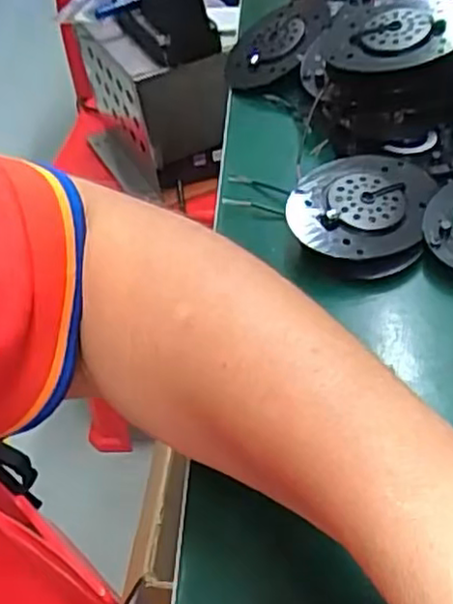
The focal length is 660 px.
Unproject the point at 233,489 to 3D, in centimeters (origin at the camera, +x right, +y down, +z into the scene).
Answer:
(0.2, 7.4, 25.3)

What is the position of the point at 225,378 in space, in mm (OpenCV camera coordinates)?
(0, 23, 193)

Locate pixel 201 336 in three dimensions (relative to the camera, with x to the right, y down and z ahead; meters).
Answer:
(-0.007, 0.012, 0.203)

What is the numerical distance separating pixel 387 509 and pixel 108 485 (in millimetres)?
1112

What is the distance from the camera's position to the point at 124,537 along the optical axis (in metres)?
1.163

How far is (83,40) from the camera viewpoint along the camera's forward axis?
3.014 feet

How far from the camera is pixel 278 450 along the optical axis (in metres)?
0.169

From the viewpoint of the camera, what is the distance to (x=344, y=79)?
0.423 m

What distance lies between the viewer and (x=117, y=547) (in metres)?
1.157

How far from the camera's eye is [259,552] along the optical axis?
0.811 feet

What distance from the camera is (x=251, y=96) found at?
48.6cm

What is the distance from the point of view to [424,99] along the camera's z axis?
40.8 centimetres

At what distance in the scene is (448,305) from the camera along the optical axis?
0.322m
